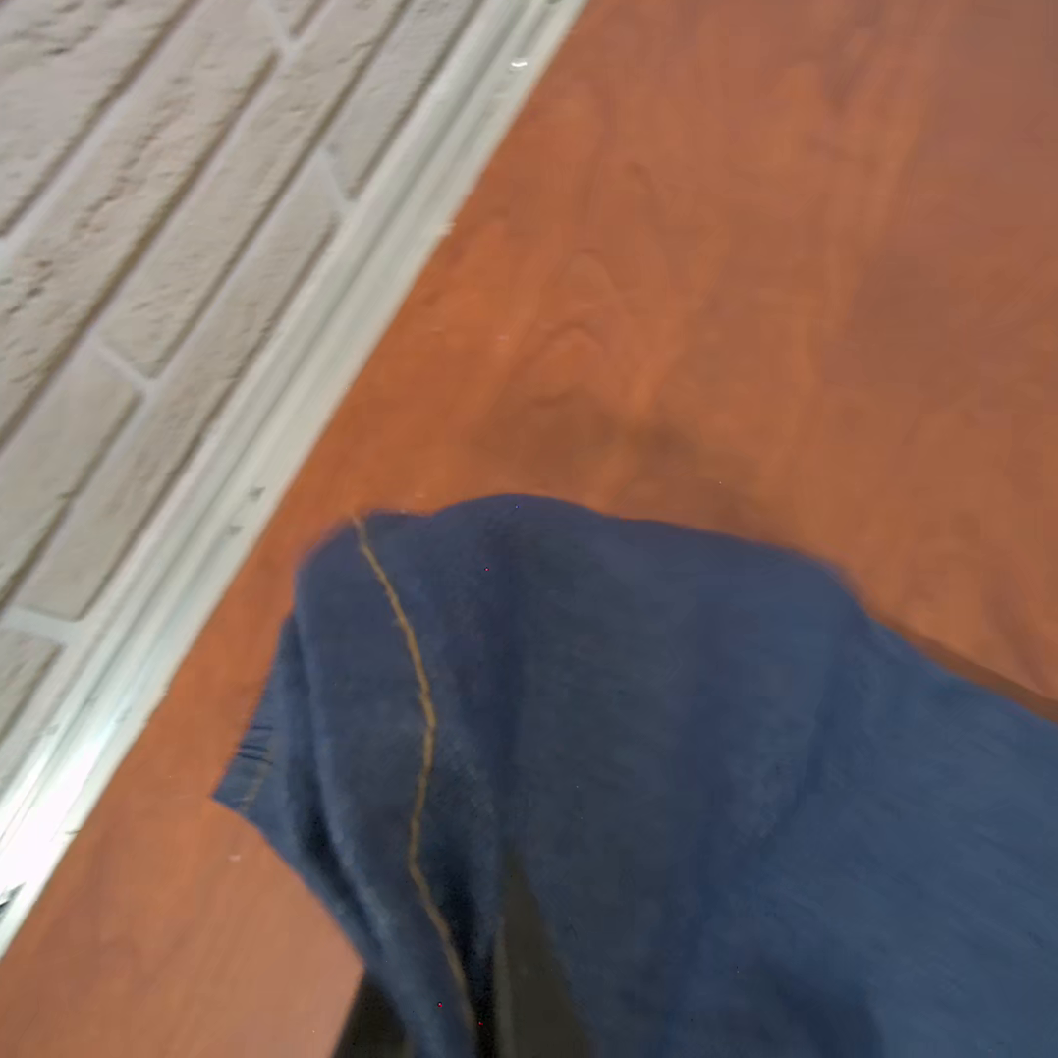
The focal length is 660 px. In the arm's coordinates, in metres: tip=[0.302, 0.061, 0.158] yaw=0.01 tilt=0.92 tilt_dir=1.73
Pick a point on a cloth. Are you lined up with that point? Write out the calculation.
Cloth: at (834, 859)
Going straight down, the gripper lands at: (540, 838)
Gap right in the picture ≈ 0.089 m
Gap up in the picture ≈ -0.006 m
Picture right, in the arm's axes = (cos(yaw), sin(yaw)) = (cos(0.01), sin(0.01)) = (1.000, 0.010)
Picture up, in the arm's axes = (-sin(yaw), cos(yaw)) = (-0.010, 1.000)
Move = gap right × picture right + gap up × picture up = 0.089 × (1.000, 0.010) + (-0.006) × (-0.010, 1.000) = (0.089, -0.005) m
New position = tip + move = (0.302, 0.061) + (0.089, -0.005) = (0.391, 0.056) m
Length of the move = √(0.089² + (-0.005)²) = 0.089 m
Lined up (within 0.02 m)? 0.089 ≥ 0.02, so no
